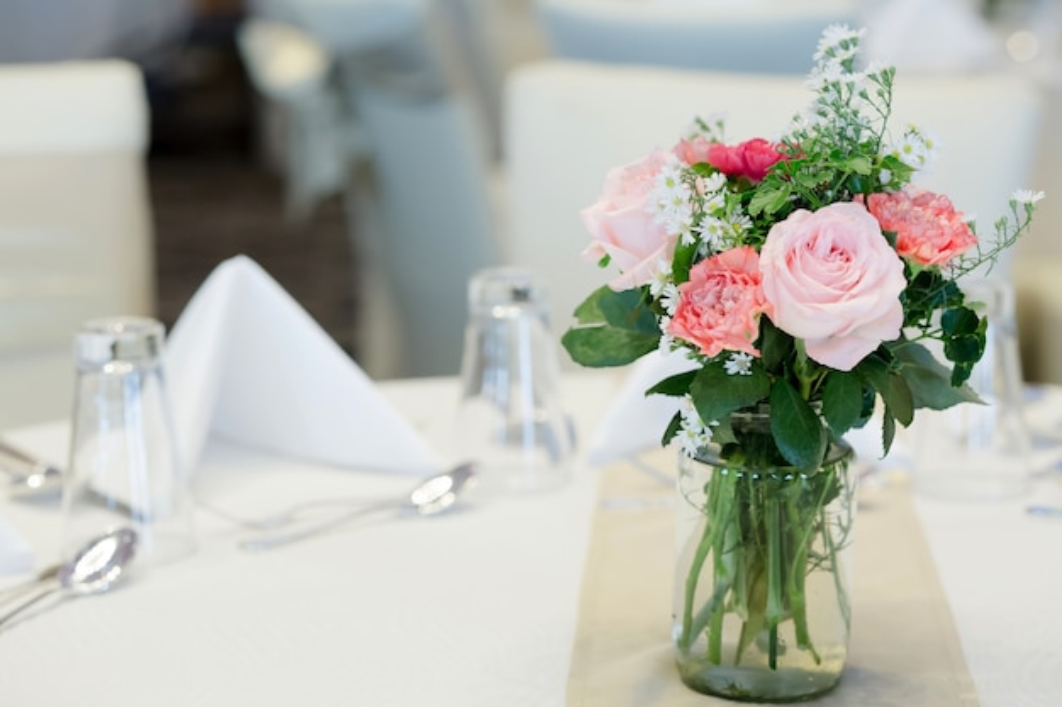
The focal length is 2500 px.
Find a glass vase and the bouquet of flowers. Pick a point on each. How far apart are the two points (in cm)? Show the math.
Glass vase: pixel (764, 568), depth ≈ 130.1 cm
Bouquet of flowers: pixel (786, 312), depth ≈ 122.0 cm
Offset across the image ≈ 13.2 cm
Depth offset = 130.1 − 122.0 = 8.1 cm
Total distance = √(offset across the image² + depth offset²) = √(13.2² + 8.1²) = 15.5 cm
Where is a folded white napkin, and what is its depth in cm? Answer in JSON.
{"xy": [277, 382], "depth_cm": 177.2}
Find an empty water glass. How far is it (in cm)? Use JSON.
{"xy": [124, 443], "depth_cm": 153.9}
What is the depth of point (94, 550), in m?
1.511
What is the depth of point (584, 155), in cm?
234.3
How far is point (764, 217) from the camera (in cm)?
126.6
